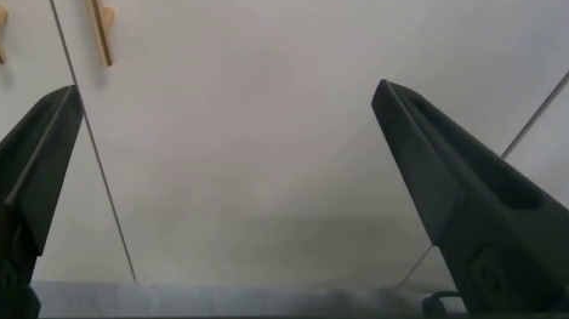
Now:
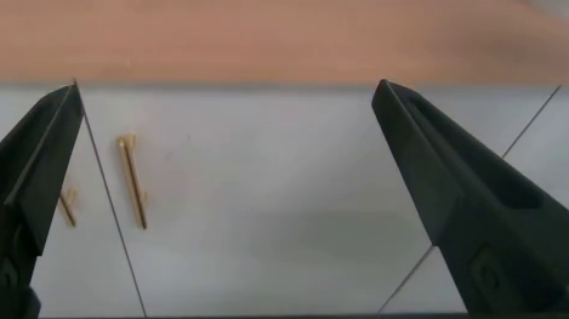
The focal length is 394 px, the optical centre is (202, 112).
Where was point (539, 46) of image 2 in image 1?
out of view
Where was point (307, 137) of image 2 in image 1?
out of view
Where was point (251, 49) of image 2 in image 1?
out of view
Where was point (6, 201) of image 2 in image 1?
on the gripper
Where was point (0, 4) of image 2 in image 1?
out of view
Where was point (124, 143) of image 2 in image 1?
out of view
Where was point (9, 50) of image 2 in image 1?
out of view
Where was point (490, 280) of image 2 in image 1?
on the gripper
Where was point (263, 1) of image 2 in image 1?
out of view
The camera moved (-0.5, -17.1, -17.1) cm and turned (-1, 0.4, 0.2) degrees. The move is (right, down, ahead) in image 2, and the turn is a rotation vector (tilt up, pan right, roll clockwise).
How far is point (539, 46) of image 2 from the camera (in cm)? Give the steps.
Match in image 1: out of view, so can't triangulate
Estimated depth ~ 30.7 cm
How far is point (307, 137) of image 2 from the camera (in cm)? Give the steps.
Match in image 1: out of view, so can't triangulate
Estimated depth ~ 36.0 cm
